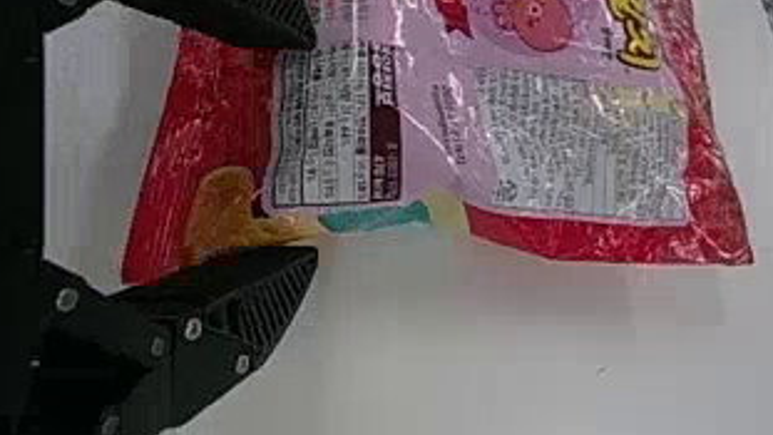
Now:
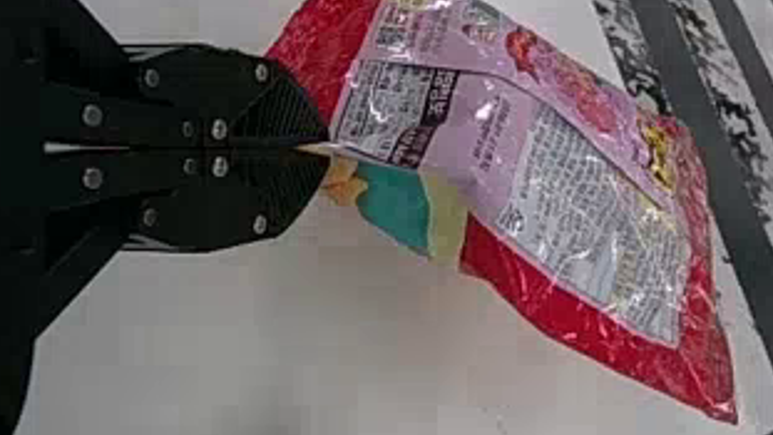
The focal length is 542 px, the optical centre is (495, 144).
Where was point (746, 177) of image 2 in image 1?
out of view
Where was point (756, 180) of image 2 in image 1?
out of view
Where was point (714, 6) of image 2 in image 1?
out of view
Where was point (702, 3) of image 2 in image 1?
out of view
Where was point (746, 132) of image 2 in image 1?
out of view
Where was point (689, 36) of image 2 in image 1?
out of view
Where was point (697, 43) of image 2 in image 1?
out of view
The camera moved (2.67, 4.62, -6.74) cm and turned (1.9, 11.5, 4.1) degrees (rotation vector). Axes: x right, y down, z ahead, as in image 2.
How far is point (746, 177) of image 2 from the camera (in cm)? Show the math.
In image 1: out of view, so can't triangulate
Depth ~ 216.6 cm
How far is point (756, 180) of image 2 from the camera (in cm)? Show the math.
In image 1: out of view, so can't triangulate
Depth ~ 220.6 cm
